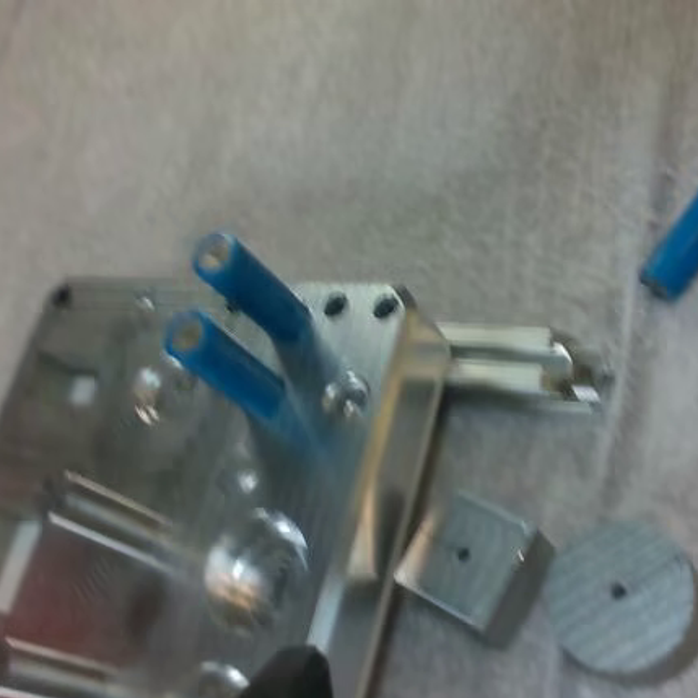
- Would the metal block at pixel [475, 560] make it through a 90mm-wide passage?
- Yes.
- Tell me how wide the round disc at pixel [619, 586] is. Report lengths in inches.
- Edge to edge, the round disc at pixel [619, 586] spans 1.9in.
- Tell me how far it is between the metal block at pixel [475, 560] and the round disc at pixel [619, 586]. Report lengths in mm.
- The round disc at pixel [619, 586] lies at a distance from the metal block at pixel [475, 560] of about 51mm.
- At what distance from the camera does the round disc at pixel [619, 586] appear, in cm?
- In camera coordinates, the round disc at pixel [619, 586] has a depth of 32.0cm.
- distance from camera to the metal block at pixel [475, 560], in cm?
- The distance from the camera to the metal block at pixel [475, 560] is 34.1cm.
